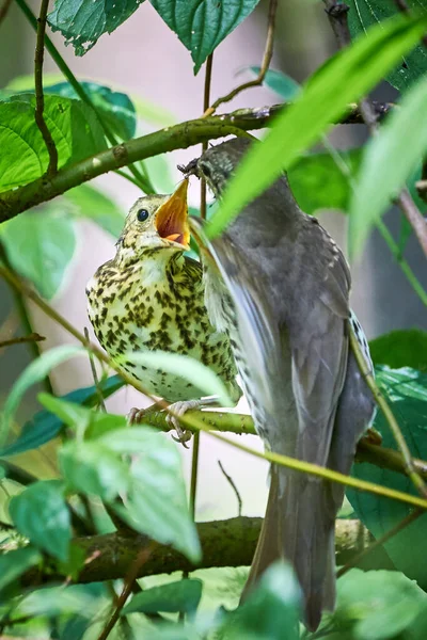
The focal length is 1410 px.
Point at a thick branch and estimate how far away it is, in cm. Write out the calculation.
Pixel: (211, 539)
Edges: (26, 574), (365, 532)
Apparent size = sqrt((365 - 26)**2 + (574 - 532)**2) = 342 px
True size ~ 17.8 cm
Depth = focal length * true size / apparent size = 1410 * 17.8 / 342 = 73.4 cm
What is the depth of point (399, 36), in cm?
39.9
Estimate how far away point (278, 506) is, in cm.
58.6
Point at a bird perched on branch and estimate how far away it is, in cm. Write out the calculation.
Pixel: (290, 364)
Edges: (248, 142), (316, 624)
Apparent size = sqrt((316 - 248)**2 + (624 - 142)**2) = 487 px
True size ~ 20.4 cm
Depth = focal length * true size / apparent size = 1410 * 20.4 / 487 = 59.1 cm
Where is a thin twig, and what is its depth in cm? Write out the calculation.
Pixel: (205, 143)
Edges: (203, 218), (211, 53)
Apparent size = sqrt((211 - 203)**2 + (218 - 53)**2) = 165 px
True size ~ 7.9 cm
Depth = focal length * true size / apparent size = 1410 * 7.9 / 165 = 67.5 cm
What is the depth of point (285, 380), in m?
0.590
